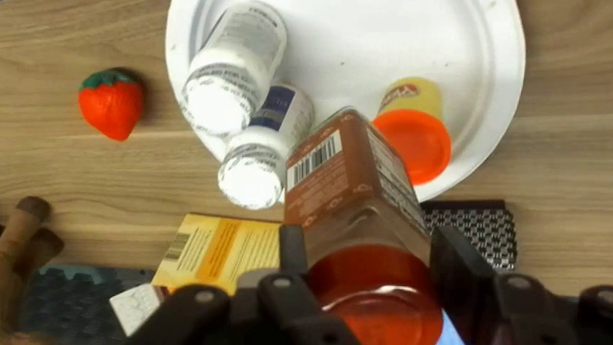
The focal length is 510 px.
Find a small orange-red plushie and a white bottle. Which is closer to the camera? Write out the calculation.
Small orange-red plushie: pixel (110, 95), depth: about 35.4 cm
White bottle: pixel (235, 63), depth: about 27.2 cm
Depths: 27.2 < 35.4
Answer: white bottle
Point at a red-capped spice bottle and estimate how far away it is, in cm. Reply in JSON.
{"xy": [350, 203], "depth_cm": 17.2}
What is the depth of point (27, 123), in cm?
44.5
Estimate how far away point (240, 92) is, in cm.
26.6
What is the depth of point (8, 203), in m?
0.530
